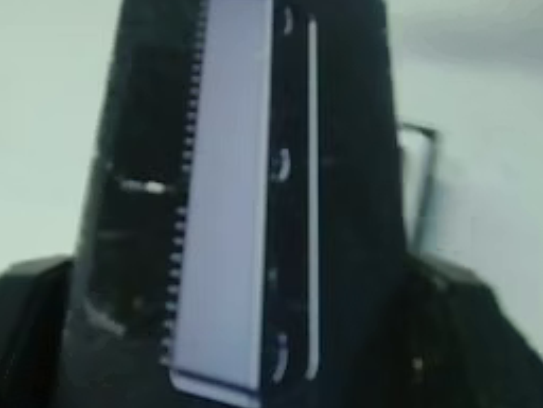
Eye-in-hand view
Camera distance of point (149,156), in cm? 11
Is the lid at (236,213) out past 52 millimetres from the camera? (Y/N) Y
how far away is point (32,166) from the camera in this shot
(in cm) 26
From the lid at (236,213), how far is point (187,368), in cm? 3
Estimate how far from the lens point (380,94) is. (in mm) 125
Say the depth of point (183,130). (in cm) 11
